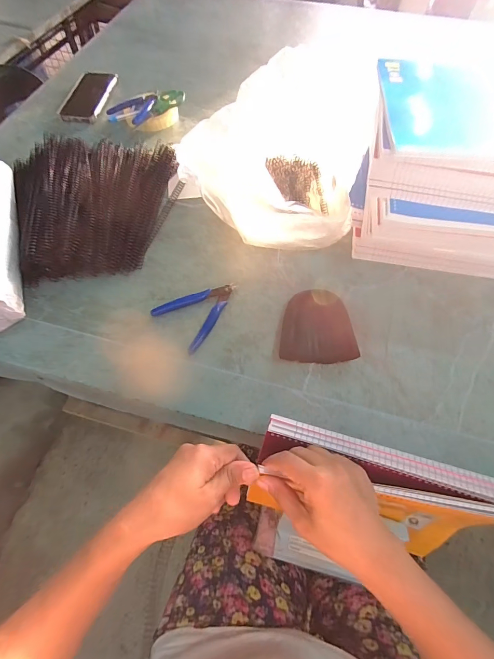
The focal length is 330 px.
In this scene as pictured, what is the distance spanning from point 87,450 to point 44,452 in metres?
0.160

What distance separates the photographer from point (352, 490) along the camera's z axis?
0.281 metres

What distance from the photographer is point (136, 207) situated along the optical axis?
1.771 ft

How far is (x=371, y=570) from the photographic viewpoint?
25.8cm

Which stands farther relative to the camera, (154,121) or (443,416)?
(154,121)

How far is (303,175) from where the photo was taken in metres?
0.594

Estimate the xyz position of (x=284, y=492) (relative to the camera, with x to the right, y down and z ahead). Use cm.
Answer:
(3.5, 15.0, 30.2)

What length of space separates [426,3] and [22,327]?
256.9 cm

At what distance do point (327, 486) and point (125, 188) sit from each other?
0.532 m

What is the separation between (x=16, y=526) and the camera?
1.109 metres

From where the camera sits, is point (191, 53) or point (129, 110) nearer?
point (129, 110)

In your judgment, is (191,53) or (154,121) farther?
(191,53)

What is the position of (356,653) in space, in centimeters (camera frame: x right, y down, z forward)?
(13.5, 39.7, 40.4)

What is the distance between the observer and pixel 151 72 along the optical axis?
0.838m

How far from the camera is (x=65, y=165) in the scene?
0.554 meters

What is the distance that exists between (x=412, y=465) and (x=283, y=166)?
52.0 cm

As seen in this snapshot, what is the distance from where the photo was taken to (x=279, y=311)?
0.470 meters

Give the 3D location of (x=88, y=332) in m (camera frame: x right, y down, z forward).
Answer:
(-0.221, 0.005, 0.461)

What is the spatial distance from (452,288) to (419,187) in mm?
169

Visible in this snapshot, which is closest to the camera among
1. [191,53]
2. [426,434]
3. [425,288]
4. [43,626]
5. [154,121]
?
[43,626]

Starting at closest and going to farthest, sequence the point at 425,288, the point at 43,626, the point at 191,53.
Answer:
the point at 43,626, the point at 425,288, the point at 191,53

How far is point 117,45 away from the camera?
34.16 inches

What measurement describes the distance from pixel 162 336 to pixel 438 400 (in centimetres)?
36.5
